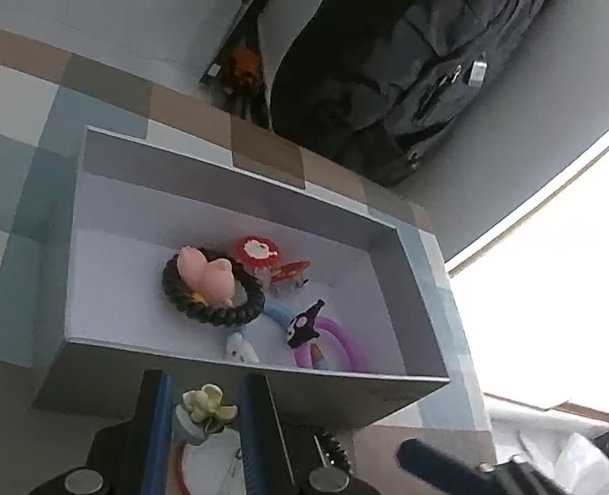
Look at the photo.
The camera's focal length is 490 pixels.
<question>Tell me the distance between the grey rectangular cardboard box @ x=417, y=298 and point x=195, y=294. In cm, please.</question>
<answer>11.8 centimetres</answer>
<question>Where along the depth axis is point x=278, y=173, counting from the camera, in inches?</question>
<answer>14.2 inches</answer>
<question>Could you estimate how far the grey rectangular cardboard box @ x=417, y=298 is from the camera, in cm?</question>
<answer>25.9 centimetres</answer>
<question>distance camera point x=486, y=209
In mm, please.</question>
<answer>540 millimetres</answer>
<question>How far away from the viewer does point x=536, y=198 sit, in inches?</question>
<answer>19.4 inches</answer>
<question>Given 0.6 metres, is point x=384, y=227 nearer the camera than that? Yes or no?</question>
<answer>Yes</answer>
